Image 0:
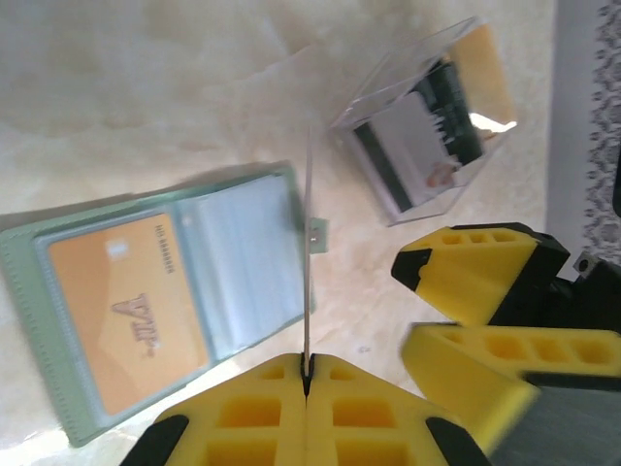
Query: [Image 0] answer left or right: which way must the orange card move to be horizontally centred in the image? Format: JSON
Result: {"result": "right"}
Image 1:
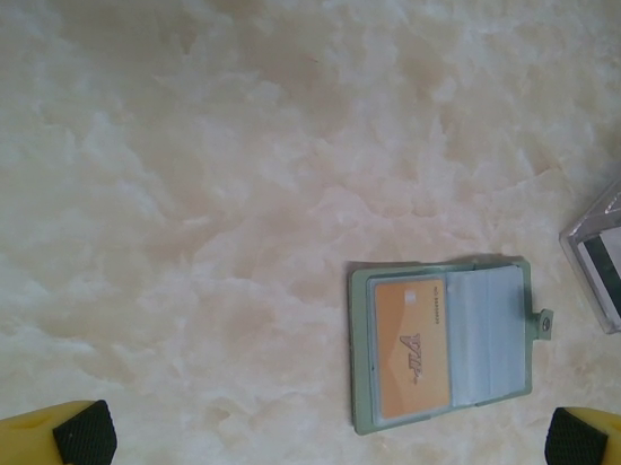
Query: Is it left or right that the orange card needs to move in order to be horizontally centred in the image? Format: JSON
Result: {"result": "left"}
